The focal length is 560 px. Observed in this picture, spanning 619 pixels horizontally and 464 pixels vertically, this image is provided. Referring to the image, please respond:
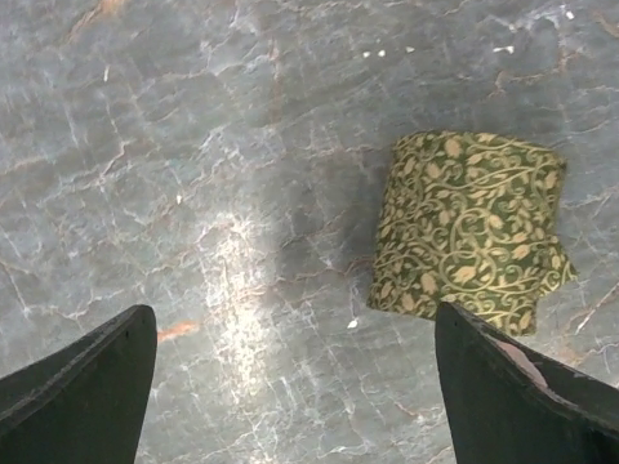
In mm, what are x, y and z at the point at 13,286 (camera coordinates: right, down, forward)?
(-154, 28, 285)

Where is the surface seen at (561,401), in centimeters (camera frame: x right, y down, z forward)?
(3.8, 2.6, 8.4)

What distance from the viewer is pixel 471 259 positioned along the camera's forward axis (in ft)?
0.658

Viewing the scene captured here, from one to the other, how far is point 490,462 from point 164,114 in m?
0.227

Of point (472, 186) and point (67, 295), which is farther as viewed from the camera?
point (67, 295)

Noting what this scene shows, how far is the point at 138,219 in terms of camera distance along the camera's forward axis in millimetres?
280

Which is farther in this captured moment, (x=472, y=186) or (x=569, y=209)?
(x=569, y=209)

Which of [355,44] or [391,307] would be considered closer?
[391,307]

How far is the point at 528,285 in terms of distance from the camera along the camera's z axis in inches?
8.00

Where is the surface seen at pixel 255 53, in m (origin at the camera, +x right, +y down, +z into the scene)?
(-0.026, -0.087, 0.274)

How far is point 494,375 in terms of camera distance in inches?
4.04

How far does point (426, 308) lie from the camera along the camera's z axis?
0.682 feet

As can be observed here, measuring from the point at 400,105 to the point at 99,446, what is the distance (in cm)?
21.3

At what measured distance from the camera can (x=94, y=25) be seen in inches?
10.92

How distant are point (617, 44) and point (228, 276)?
0.217 meters

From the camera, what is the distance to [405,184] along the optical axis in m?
0.227

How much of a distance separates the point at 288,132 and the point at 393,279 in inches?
3.81

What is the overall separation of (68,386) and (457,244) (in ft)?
0.485

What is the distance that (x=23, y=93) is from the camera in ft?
0.920

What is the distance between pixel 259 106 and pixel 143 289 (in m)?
0.109

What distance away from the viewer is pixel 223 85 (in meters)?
0.276
